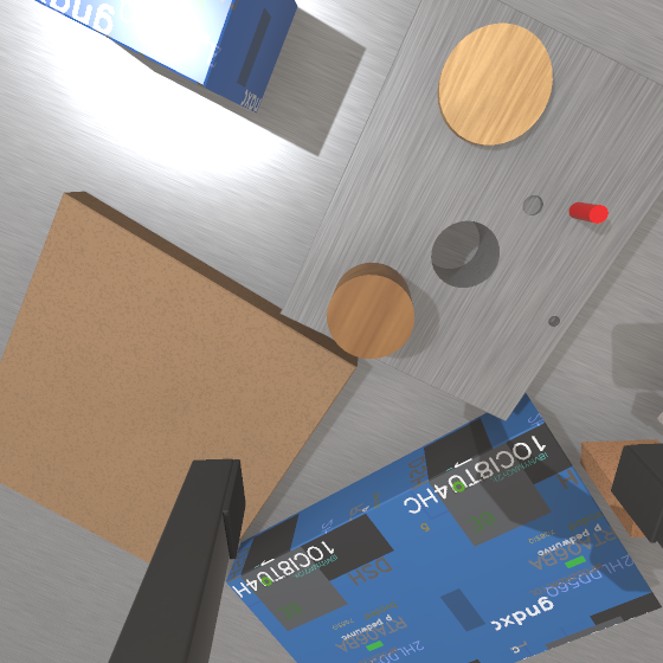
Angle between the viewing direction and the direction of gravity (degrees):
19°
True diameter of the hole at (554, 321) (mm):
5mm
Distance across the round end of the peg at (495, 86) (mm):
45mm
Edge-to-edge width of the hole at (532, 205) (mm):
9mm
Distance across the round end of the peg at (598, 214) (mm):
7mm
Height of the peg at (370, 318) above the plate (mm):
30mm
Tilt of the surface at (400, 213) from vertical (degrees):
90°
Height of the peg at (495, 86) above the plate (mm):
7mm
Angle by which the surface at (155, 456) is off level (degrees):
0°
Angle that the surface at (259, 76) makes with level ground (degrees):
90°
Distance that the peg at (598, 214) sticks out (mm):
23mm
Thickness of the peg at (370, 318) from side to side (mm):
38mm
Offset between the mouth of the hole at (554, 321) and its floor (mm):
7mm
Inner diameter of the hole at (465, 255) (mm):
32mm
